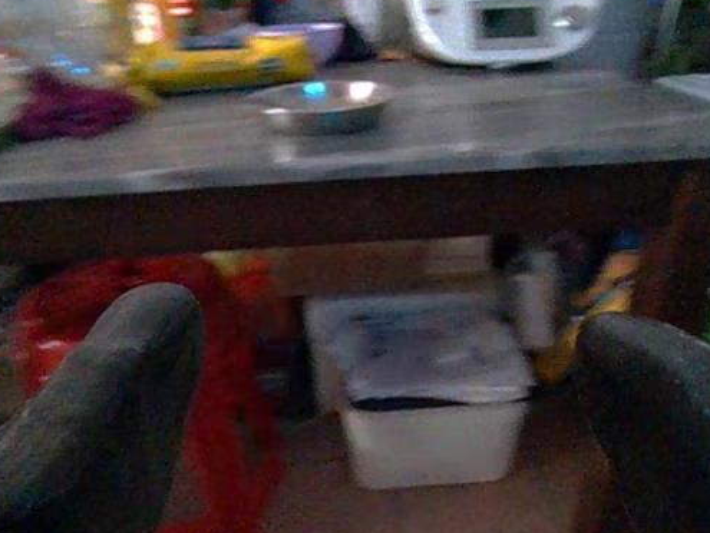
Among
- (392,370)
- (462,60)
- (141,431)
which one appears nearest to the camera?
(141,431)

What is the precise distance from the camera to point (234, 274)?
1.145 meters

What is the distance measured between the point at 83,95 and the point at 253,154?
268mm

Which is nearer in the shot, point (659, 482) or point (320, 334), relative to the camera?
point (659, 482)

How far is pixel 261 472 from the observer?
0.991 metres

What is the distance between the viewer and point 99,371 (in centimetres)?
7.1

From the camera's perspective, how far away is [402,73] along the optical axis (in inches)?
34.70

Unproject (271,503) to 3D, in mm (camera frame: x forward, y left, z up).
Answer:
(1042, 152, -434)

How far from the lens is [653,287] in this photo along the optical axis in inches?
25.17

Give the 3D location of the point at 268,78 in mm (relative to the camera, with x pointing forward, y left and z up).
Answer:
(819, 120, 262)

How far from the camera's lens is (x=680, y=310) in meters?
0.640

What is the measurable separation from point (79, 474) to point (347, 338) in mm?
990

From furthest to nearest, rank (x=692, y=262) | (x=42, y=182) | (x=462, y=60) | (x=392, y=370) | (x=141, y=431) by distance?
(x=392, y=370)
(x=462, y=60)
(x=692, y=262)
(x=42, y=182)
(x=141, y=431)

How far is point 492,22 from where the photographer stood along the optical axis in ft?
2.811

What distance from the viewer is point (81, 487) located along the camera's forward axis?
5.9 centimetres

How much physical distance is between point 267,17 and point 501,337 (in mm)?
690

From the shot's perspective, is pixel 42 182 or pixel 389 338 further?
pixel 389 338

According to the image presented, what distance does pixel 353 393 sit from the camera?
92.6 cm

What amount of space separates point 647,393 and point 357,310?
1.027 meters

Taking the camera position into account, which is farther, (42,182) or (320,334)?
(320,334)

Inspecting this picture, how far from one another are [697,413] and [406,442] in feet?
3.150

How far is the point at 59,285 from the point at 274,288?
1.273 feet

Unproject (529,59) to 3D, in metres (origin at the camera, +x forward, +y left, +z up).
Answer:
(0.845, -0.252, 0.298)
